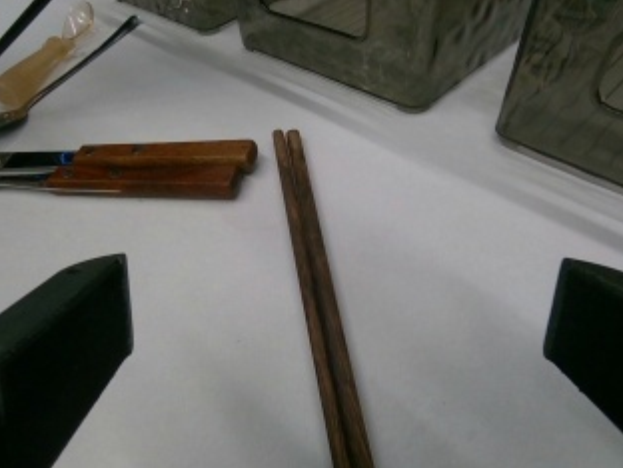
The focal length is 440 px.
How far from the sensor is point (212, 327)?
0.158 metres

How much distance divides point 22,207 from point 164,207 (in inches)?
3.05

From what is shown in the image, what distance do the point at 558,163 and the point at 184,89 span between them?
0.214 metres

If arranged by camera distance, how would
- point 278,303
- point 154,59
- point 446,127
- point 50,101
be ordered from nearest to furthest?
point 278,303
point 446,127
point 50,101
point 154,59

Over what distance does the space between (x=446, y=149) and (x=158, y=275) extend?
14.5 cm

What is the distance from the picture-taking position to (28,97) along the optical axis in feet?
0.916

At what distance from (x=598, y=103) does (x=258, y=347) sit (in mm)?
157

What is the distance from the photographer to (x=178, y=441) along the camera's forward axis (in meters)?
0.132

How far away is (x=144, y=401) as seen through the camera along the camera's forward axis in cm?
14.1

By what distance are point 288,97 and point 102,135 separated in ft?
0.364

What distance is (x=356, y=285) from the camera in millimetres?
165

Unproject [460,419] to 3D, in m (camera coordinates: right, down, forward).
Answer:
(0.044, 0.055, 0.131)

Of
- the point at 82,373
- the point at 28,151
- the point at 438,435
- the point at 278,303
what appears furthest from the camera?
the point at 28,151

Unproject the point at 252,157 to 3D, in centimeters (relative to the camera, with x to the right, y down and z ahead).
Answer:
(-2.8, -3.7, 20.7)

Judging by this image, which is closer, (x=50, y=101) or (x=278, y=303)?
(x=278, y=303)

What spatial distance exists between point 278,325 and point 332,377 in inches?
1.09

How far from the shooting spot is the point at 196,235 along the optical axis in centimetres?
18.9

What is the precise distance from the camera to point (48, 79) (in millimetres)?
301

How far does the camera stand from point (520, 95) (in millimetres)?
190

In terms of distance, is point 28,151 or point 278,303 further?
point 28,151

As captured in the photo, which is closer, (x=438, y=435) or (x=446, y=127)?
(x=438, y=435)

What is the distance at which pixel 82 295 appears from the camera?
6.9 centimetres

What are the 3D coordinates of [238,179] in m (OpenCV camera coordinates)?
(-0.034, -0.026, 0.203)
